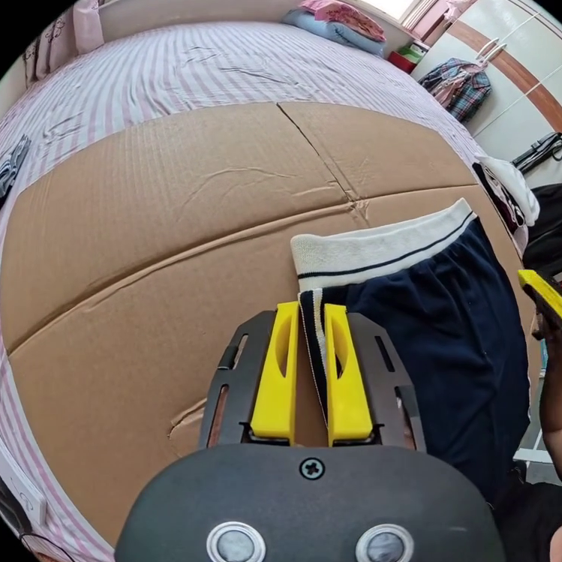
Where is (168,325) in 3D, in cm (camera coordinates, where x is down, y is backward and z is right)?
(3.9, -18.4, -10.8)

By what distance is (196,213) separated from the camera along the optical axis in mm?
226

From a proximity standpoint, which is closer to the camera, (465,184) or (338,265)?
(338,265)

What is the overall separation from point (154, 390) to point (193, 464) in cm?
15.8

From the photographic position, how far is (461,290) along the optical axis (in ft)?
0.92

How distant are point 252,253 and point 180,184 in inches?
5.09

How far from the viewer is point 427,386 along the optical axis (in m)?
0.21

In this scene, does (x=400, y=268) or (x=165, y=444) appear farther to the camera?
(x=400, y=268)

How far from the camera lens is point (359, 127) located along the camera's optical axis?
379mm

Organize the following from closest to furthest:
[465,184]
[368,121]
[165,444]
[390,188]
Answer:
1. [165,444]
2. [390,188]
3. [368,121]
4. [465,184]

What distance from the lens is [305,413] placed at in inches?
7.19

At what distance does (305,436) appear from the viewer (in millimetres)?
174

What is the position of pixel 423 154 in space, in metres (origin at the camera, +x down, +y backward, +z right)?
(-0.356, -0.434, 0.367)

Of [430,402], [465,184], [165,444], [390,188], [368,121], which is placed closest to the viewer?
[165,444]

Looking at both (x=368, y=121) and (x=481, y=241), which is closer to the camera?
(x=481, y=241)

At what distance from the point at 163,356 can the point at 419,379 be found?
293 mm

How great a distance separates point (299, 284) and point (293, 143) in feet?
0.77

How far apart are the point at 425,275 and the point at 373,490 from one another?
280 millimetres

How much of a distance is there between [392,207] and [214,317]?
31.4cm

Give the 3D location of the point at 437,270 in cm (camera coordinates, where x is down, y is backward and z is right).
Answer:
(-2.2, -26.1, 23.1)

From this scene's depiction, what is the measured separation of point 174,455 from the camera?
0.14 metres

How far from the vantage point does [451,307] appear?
25.5cm

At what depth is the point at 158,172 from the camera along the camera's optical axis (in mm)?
233
